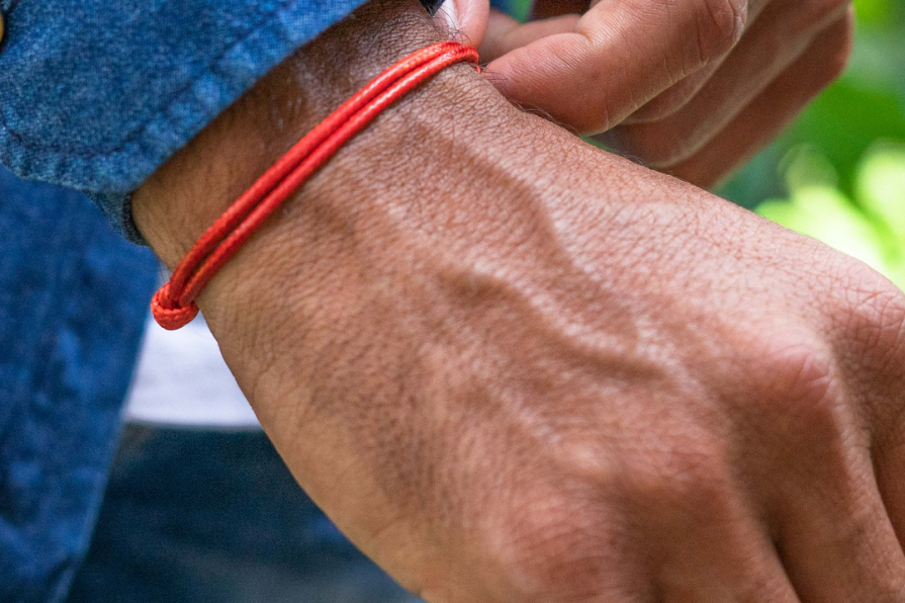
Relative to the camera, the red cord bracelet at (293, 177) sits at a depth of 24.5 cm.
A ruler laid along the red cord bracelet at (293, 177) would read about 6.6 cm.
